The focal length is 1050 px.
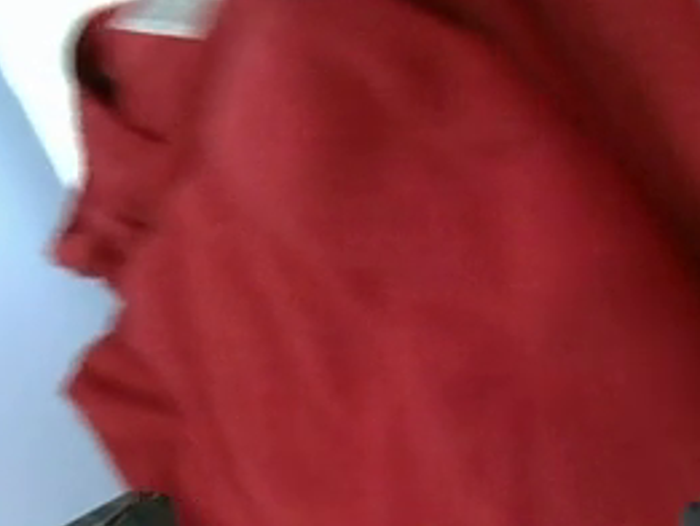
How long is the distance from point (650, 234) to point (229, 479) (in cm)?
20.3

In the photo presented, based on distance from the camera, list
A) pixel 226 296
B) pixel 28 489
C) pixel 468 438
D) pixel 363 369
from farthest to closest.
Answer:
pixel 28 489 > pixel 226 296 > pixel 363 369 > pixel 468 438

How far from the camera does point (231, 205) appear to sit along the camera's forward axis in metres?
0.27

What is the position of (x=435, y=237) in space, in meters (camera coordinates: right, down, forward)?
(0.017, -0.005, 0.211)

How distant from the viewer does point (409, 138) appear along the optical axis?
0.20m

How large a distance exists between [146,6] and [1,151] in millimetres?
214

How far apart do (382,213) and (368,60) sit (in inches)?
1.45

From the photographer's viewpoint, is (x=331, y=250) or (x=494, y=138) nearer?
(x=494, y=138)

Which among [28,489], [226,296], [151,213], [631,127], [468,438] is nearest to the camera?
[631,127]

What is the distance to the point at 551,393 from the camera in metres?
0.20

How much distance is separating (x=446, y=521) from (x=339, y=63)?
114 mm

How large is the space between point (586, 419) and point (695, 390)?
0.03m

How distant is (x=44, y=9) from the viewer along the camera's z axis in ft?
1.35

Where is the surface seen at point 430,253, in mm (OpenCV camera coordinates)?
(17, -2, 216)

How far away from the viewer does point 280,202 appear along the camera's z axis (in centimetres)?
23.1

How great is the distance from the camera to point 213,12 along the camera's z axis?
0.948ft

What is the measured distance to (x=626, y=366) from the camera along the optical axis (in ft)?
0.58

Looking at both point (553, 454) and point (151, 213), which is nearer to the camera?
point (553, 454)

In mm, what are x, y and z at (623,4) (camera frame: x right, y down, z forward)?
(47, -44, 180)

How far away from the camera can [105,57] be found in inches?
14.12

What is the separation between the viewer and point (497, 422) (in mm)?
217

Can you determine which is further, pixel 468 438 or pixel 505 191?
pixel 468 438

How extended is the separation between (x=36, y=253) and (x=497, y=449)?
30.3 centimetres
